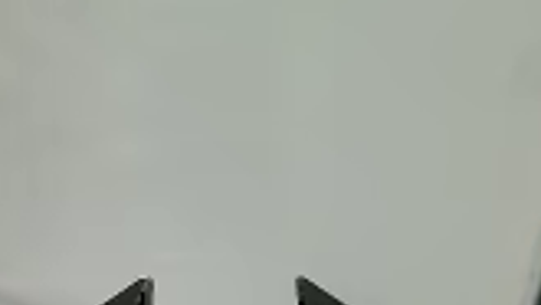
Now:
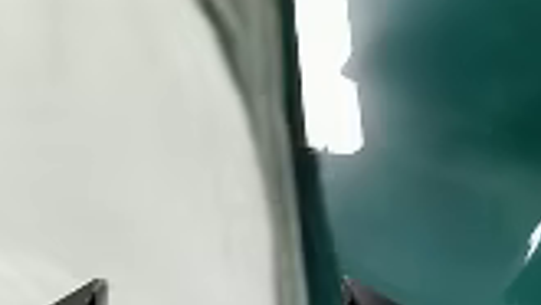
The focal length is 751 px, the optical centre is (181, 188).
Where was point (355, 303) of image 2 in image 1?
on the gripper
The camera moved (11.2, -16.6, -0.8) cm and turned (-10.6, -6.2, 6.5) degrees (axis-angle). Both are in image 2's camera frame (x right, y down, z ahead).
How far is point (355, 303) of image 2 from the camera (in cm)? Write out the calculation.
In image 1: it moves with the camera, so can't triangulate
Depth ≈ 16.2 cm
